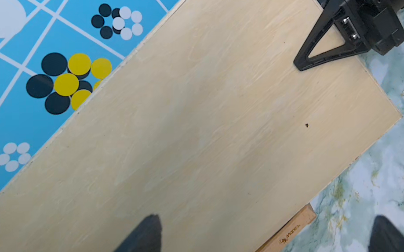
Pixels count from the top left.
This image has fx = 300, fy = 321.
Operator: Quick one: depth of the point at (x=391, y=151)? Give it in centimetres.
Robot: The depth is 40.7 cm.
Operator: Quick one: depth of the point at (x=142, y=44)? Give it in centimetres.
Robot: The depth is 29.4 cm.
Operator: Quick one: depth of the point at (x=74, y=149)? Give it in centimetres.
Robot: The depth is 35.4 cm.
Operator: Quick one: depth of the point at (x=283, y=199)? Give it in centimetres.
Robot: The depth is 41.3 cm.
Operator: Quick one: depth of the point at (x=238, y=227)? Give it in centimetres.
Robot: The depth is 43.4 cm.
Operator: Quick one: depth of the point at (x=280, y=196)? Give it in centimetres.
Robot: The depth is 41.0 cm.
